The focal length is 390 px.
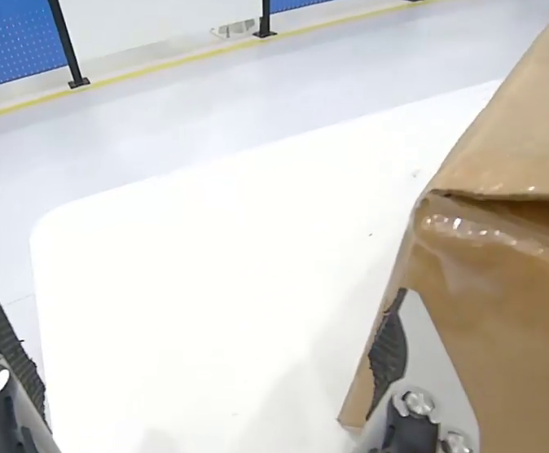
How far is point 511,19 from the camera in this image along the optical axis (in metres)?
3.173

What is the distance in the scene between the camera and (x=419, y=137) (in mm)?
532

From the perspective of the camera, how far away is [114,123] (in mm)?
2002

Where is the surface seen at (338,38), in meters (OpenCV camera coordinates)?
(0.417, -1.260, 2.884)

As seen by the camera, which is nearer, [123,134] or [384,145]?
[384,145]

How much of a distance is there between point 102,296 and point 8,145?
2.047 meters

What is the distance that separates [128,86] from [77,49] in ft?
1.371

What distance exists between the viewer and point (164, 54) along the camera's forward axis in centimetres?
273.3

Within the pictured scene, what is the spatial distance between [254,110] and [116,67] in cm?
115.8

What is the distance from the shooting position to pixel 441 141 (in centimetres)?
53.0

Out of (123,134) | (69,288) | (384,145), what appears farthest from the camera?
(123,134)

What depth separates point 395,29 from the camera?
3.000 m

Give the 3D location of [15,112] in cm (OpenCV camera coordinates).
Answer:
(-153.2, -70.1, 213.9)

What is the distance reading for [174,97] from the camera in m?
2.223

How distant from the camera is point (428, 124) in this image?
21.95 inches

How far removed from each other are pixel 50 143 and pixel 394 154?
1.886 meters

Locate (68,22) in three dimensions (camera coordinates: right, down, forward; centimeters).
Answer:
(-122.4, -124.0, 225.1)

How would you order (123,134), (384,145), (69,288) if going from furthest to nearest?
1. (123,134)
2. (384,145)
3. (69,288)

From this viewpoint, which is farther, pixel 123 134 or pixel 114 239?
pixel 123 134

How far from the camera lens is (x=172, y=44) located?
283.5cm

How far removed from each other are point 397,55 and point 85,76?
6.428ft

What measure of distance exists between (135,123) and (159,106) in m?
0.214
